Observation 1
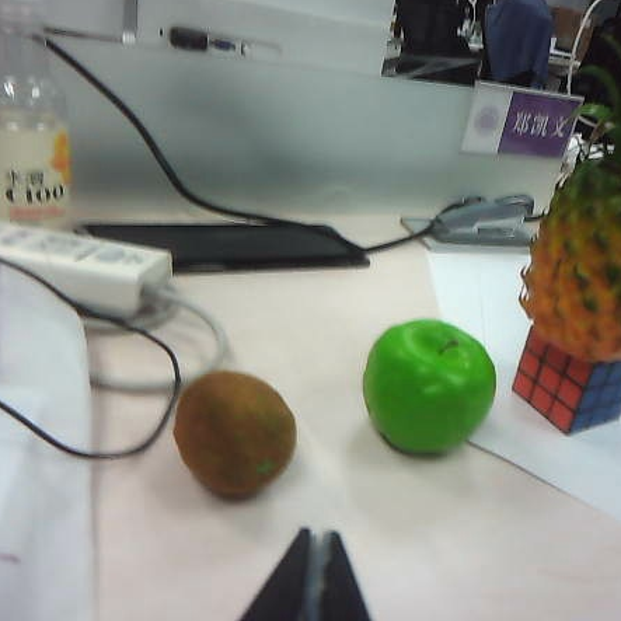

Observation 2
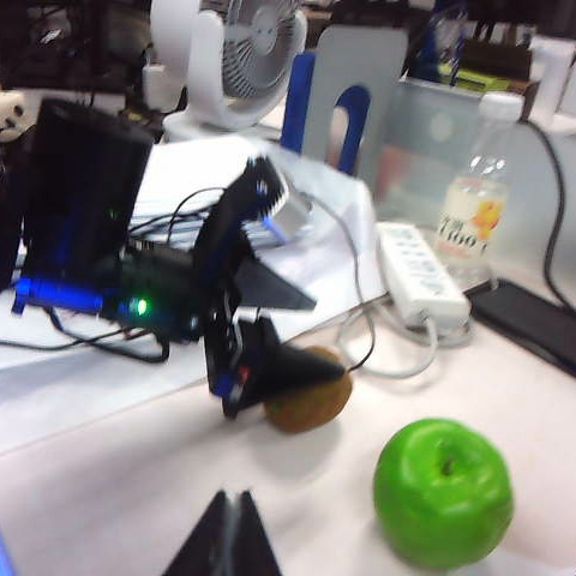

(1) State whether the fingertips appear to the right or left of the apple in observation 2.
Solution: left
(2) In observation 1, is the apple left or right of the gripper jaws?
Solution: right
